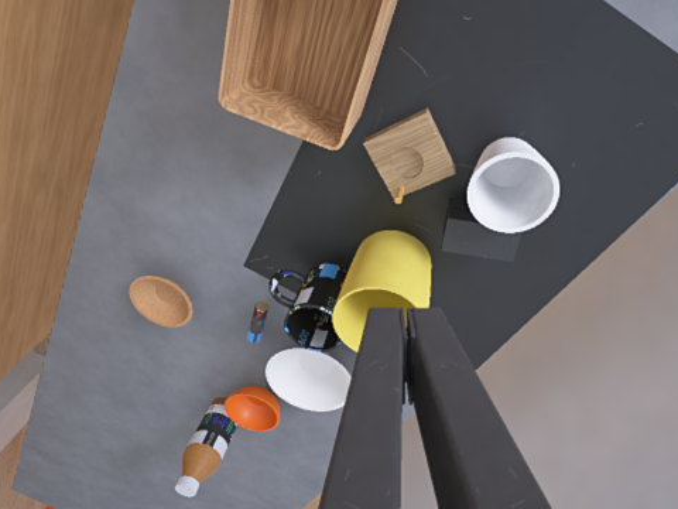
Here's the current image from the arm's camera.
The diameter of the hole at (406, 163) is 3 cm.
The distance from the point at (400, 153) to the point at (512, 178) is 12 cm.
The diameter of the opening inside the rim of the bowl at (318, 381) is 12 cm.
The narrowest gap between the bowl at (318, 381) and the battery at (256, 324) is 4 cm.
